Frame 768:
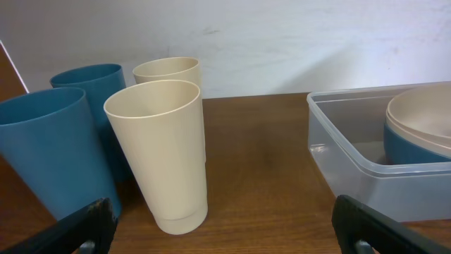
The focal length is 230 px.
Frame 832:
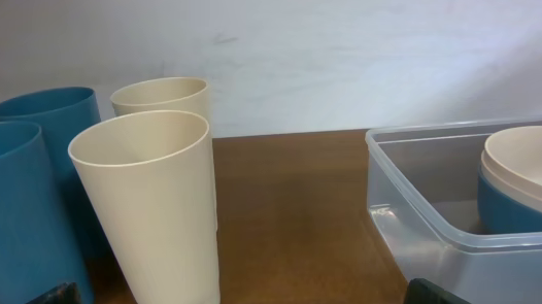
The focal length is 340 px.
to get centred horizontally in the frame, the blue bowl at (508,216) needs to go left.
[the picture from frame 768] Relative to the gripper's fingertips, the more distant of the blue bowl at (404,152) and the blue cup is the blue bowl.
